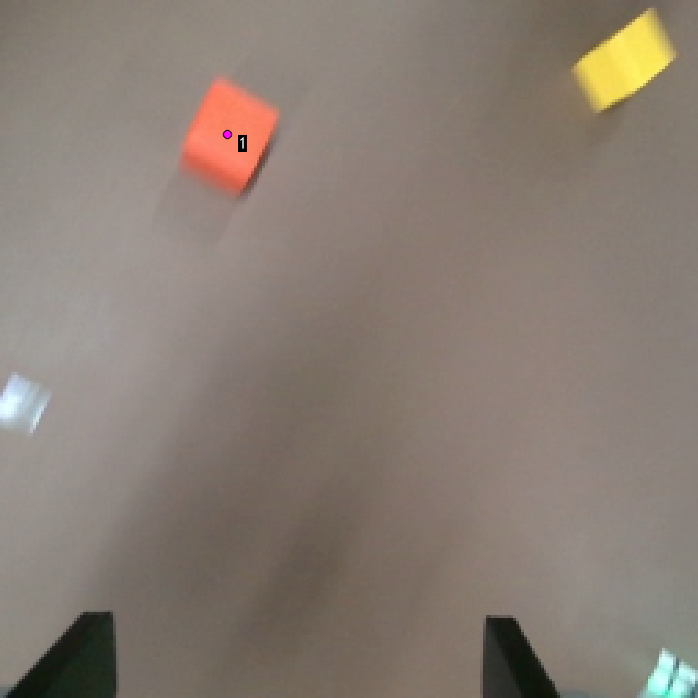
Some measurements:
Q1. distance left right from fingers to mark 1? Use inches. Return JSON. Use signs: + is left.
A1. {"left_in": 2.8}

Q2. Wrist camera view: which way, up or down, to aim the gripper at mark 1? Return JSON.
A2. {"answer": "up"}

